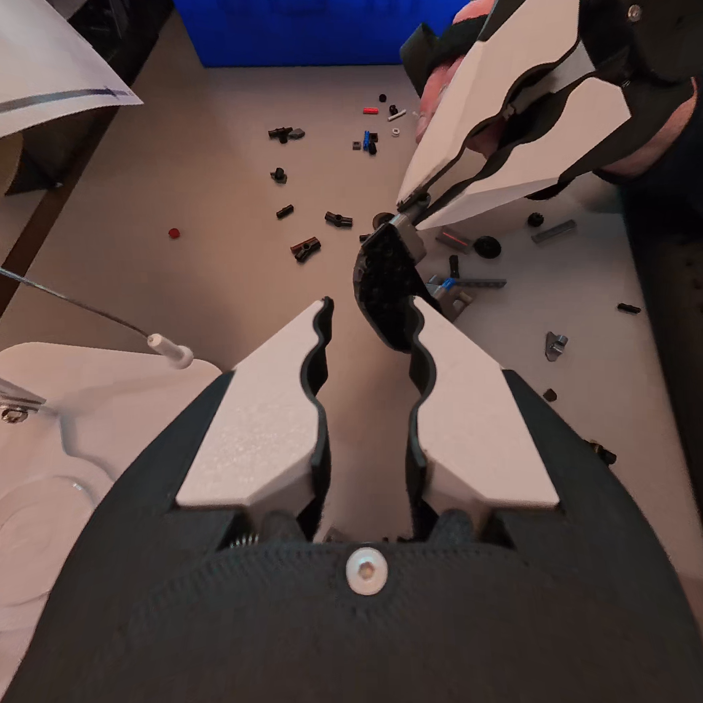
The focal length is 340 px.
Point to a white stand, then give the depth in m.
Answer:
[31,456], 0.222 m

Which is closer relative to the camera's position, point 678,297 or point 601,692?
point 601,692

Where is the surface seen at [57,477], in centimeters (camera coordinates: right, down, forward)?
(-17.3, 7.3, 21.6)

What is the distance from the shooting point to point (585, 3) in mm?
123

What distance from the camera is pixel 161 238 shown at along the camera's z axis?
0.945 feet

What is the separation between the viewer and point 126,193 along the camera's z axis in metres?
0.30

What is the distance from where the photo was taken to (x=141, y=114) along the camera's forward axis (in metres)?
0.34

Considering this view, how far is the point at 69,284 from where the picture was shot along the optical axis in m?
0.27

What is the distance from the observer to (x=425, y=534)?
0.709 feet

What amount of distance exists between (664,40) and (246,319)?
269 millimetres

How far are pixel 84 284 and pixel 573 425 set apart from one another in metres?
0.38

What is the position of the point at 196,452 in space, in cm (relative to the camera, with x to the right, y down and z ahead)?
(-3.2, 2.1, 7.4)

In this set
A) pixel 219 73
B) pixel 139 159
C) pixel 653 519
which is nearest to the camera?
pixel 653 519

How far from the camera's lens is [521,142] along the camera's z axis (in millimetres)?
132

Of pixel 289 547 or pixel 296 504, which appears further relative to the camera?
pixel 296 504

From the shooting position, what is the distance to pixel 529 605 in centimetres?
4.6

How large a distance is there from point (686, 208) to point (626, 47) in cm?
22.8

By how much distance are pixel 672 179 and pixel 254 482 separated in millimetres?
332
